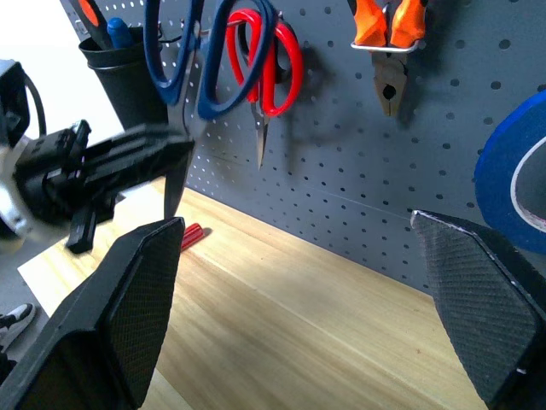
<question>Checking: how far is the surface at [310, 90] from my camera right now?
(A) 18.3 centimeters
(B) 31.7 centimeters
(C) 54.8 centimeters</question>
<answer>B</answer>
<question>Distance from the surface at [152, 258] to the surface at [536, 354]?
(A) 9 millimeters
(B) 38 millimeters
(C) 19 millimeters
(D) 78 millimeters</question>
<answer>D</answer>
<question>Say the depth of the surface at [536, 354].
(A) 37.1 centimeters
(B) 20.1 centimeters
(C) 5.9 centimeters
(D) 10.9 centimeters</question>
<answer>C</answer>
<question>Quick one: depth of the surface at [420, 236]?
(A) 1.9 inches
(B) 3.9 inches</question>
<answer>B</answer>
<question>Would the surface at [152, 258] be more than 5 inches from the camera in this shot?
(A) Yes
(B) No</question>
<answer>B</answer>
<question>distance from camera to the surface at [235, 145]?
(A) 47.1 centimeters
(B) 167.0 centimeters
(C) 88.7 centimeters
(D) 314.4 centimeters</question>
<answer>A</answer>
